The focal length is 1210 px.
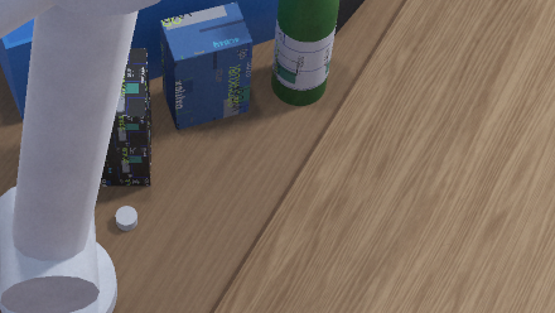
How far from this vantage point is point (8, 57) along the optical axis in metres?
1.47

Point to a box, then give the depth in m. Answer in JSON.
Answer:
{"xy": [206, 64], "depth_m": 1.496}

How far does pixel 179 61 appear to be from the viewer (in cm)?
146.9

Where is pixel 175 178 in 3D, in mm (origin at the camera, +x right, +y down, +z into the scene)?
(-132, 29, 1571)

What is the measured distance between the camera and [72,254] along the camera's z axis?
4.302ft

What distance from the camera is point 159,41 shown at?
1576mm

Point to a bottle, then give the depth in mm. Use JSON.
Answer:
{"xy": [305, 28], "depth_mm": 1481}

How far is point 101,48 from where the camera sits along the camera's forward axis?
982 mm

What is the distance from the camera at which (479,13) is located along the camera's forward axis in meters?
2.55

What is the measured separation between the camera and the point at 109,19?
0.95 metres

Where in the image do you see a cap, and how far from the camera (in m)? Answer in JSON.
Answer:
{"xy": [126, 217], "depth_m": 1.521}

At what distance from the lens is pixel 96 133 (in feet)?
3.62

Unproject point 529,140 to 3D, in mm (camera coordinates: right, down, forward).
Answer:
(498, -31, 2395)
